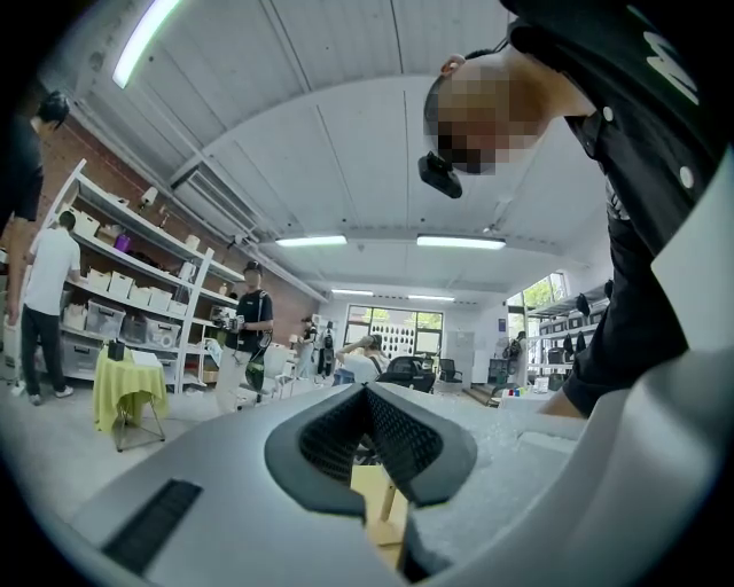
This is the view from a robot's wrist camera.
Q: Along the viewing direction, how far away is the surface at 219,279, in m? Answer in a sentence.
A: The camera sees the surface at 219,279 at a depth of 2.707 metres.
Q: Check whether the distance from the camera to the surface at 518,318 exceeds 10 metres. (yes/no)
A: no
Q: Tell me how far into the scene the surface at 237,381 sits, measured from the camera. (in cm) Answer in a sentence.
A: The surface at 237,381 has a depth from the camera of 138.9 centimetres.
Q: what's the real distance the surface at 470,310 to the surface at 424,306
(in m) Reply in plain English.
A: Straight-line distance, the surface at 470,310 to the surface at 424,306: 1.671 metres.
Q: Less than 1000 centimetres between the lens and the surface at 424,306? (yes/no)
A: yes
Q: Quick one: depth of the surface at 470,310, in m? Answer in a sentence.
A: The surface at 470,310 sits 5.647 metres from the camera.
